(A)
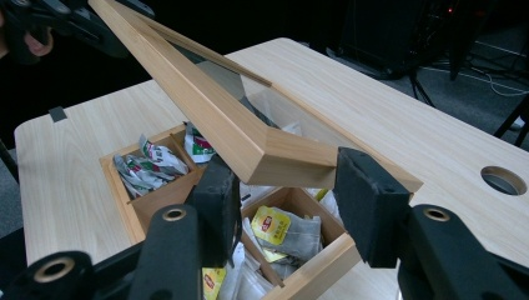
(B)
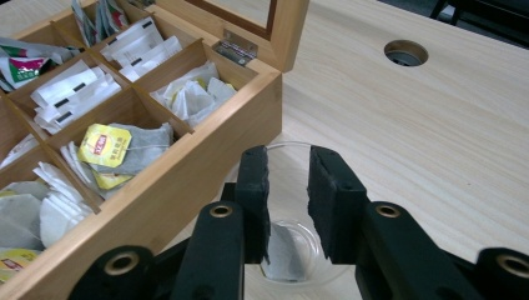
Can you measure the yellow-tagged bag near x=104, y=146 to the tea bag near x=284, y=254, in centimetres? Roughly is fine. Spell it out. Fifteen centimetres.
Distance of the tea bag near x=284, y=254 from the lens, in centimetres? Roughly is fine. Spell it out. Nineteen centimetres.
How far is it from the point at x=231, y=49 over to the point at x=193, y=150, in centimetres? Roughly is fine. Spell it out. Ten centimetres.
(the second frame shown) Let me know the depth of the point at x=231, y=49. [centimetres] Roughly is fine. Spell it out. Twenty-two centimetres.
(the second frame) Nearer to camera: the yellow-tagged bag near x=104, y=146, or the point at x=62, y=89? The yellow-tagged bag near x=104, y=146.
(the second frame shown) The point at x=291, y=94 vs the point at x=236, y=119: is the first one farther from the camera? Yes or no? Yes.
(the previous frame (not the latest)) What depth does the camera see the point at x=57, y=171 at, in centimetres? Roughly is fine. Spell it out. Thirty-eight centimetres.
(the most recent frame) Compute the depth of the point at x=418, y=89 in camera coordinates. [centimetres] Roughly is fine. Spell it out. Twenty-nine centimetres.
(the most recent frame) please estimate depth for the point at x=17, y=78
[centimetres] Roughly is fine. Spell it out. Twenty-three centimetres.
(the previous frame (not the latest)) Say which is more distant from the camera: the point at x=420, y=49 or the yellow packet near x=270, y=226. The point at x=420, y=49.
